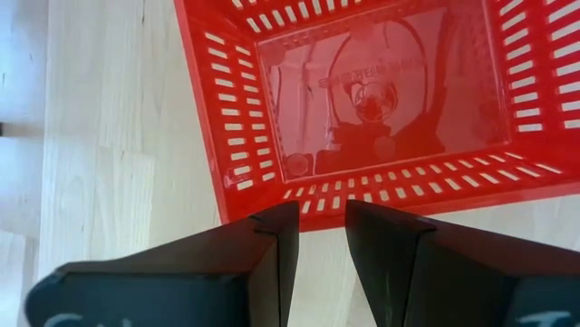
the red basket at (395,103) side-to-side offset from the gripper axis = Right by 0.048 m.
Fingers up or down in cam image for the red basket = Up.
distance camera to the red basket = 0.166 m.
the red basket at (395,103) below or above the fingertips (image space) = Above.
